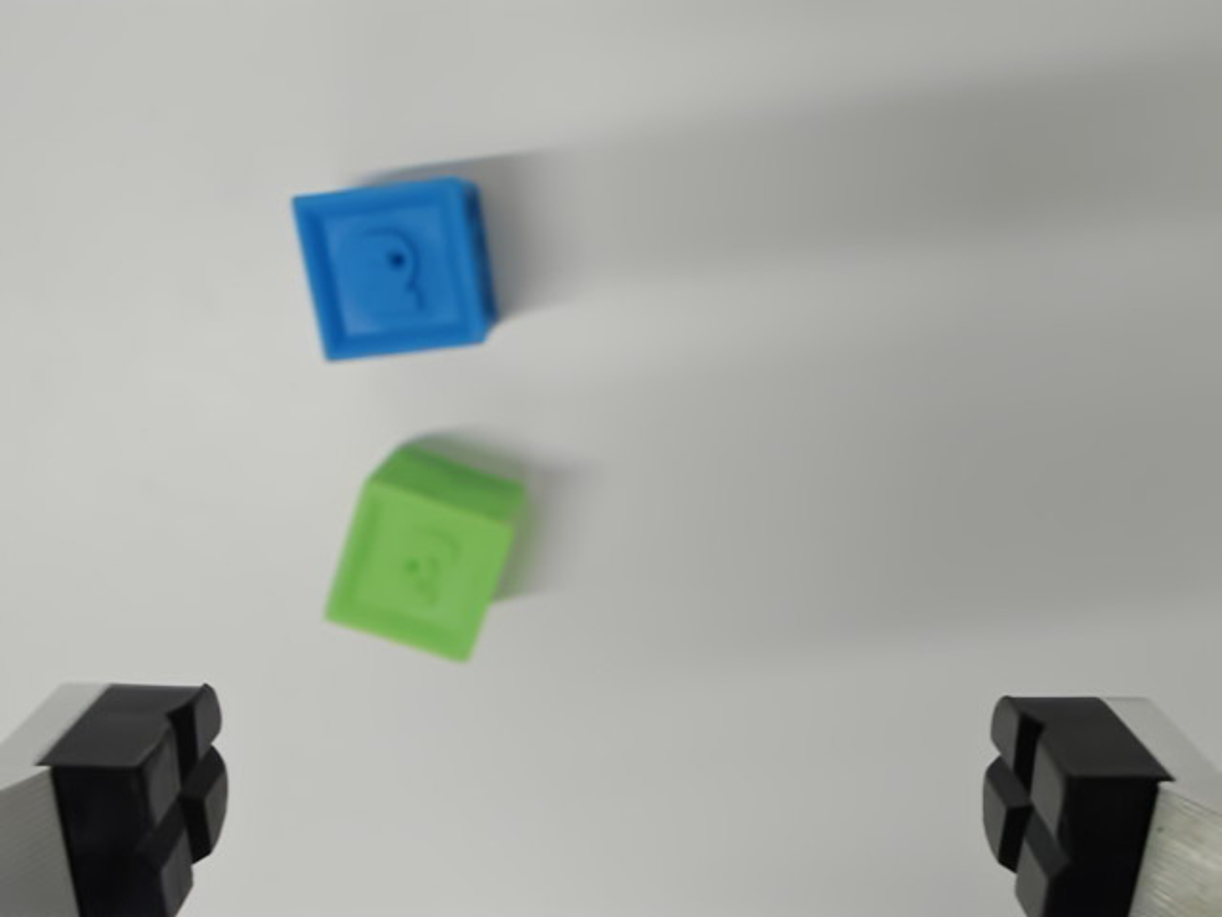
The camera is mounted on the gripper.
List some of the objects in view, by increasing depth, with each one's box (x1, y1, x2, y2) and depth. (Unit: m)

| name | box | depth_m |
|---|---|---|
| blue cube block | [294, 178, 496, 359] | 0.318 |
| green cube block | [327, 447, 525, 659] | 0.339 |

